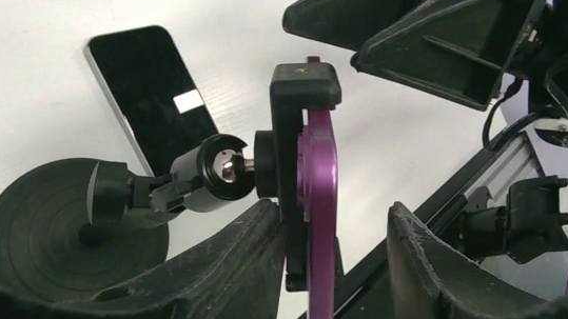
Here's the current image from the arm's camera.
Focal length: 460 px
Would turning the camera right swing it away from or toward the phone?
away from
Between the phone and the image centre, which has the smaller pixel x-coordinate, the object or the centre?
the object
